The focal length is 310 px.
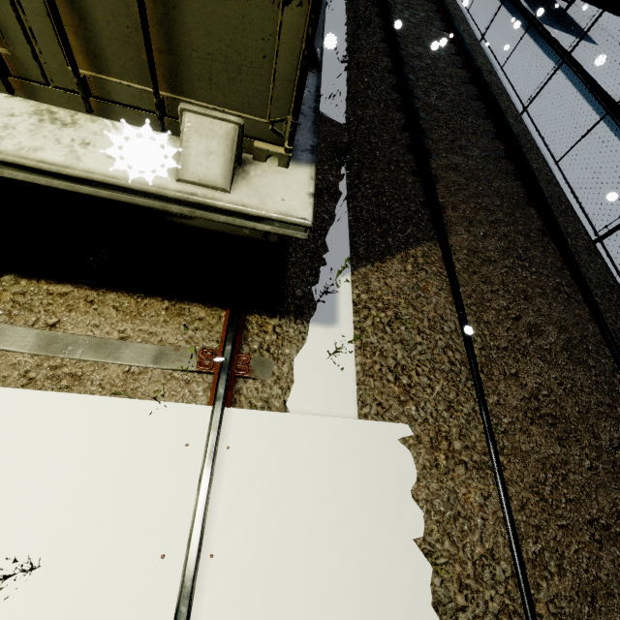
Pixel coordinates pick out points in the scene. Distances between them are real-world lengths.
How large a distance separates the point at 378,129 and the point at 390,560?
5.78 metres

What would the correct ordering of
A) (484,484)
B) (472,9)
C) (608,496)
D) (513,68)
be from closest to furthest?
(484,484) < (608,496) < (513,68) < (472,9)

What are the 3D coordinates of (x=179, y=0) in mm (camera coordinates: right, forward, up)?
(-545, 1296, 1294)

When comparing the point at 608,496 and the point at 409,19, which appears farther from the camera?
the point at 409,19

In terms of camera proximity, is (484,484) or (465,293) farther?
(465,293)

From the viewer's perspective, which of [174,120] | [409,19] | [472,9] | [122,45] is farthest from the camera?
[472,9]

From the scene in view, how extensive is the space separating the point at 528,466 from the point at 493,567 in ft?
3.05

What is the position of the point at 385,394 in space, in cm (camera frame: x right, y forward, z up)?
(71, 292, -80)

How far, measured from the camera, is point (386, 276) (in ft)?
12.0

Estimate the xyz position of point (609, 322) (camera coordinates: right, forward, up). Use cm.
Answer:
(396, 409, -16)

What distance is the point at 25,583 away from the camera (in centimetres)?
178

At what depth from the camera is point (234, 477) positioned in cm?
229

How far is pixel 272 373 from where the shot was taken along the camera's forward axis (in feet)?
9.34

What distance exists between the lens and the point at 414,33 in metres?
8.00

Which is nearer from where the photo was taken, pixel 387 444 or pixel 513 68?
pixel 387 444

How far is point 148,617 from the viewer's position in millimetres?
1838

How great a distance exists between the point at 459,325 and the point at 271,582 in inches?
114

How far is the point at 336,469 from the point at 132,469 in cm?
149

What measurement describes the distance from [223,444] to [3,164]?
2.10 metres

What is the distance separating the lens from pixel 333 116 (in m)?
5.19

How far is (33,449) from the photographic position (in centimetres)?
209

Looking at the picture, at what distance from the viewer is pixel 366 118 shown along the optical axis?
17.7 feet

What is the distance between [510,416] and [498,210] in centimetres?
333
